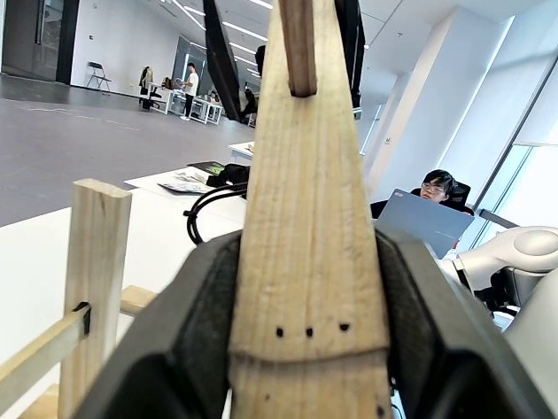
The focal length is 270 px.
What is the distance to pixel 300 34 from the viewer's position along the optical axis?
8.9cm

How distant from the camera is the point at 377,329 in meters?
0.06

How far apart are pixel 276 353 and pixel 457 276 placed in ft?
1.19

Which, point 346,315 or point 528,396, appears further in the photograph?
point 346,315

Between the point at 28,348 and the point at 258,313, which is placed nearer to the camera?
the point at 258,313

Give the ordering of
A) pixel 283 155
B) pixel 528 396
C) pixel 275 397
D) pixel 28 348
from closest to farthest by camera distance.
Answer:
pixel 528 396
pixel 275 397
pixel 283 155
pixel 28 348

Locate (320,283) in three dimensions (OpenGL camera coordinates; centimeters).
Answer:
(1.1, -2.1, -7.2)

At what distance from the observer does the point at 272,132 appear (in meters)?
0.10

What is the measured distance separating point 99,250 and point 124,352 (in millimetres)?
141

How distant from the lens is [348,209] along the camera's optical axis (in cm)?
8.2

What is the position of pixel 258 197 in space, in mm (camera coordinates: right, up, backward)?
(-7, 4, -89)

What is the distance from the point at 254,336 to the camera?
0.226ft

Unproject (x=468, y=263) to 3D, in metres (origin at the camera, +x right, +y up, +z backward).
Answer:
(0.250, -0.072, -0.338)

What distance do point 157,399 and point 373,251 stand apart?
6.1 cm

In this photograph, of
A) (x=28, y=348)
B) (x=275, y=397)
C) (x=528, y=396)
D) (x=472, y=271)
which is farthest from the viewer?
(x=472, y=271)

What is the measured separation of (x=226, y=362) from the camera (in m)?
0.07

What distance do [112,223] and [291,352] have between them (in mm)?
146

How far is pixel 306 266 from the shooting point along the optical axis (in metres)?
0.07

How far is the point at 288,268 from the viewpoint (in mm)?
75

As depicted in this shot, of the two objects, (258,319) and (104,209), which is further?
(104,209)

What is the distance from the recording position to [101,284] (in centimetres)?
17.4

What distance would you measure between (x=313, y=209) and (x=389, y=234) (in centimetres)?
2.3
